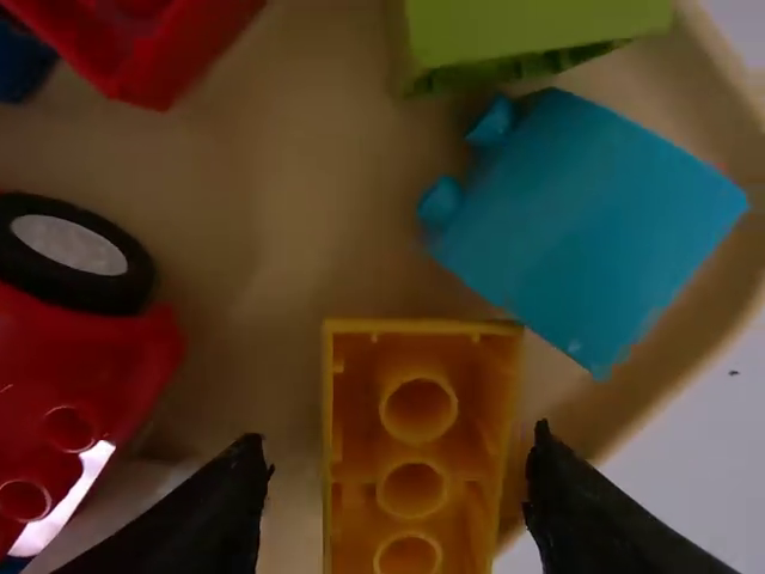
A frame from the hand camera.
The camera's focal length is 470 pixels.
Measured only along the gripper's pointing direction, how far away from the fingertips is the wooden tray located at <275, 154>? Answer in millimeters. 19
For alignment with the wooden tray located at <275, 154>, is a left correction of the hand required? Yes.
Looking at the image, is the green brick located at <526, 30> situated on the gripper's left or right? right
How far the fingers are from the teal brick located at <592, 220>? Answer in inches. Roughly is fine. 2
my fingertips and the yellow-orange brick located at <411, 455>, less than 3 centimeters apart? Yes.
